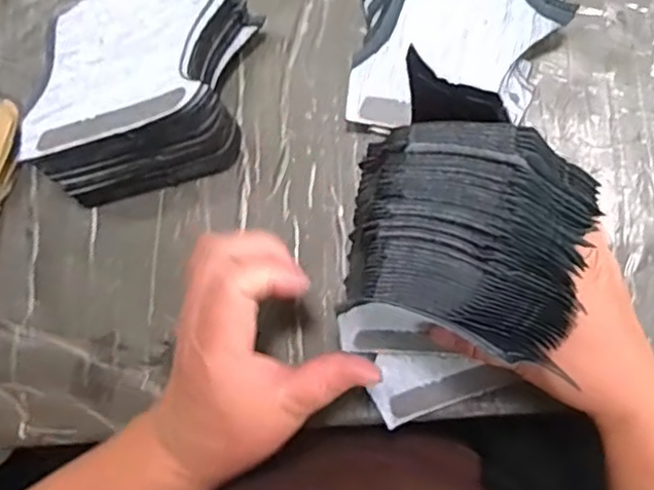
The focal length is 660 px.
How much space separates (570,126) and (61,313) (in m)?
0.343

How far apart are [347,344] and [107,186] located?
0.180m

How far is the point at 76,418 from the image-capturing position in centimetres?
44.4

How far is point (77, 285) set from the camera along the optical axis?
0.461 meters

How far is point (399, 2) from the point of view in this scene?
0.413 metres

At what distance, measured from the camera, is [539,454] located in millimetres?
505

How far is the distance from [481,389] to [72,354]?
0.252 meters

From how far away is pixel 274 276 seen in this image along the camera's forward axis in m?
0.335

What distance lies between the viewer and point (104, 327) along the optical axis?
0.448 metres

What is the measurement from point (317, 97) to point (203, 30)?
0.078 m

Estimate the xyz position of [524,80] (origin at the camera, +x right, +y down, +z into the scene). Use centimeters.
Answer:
(13.0, -10.8, 41.2)

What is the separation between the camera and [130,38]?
430 mm

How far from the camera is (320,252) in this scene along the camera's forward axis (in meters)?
0.432

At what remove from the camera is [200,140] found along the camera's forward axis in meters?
0.416

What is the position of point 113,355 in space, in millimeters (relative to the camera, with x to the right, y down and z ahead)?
(-125, 68, 446)

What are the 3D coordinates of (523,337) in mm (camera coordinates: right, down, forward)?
(97, 45, 309)

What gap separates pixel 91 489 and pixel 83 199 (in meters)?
0.178
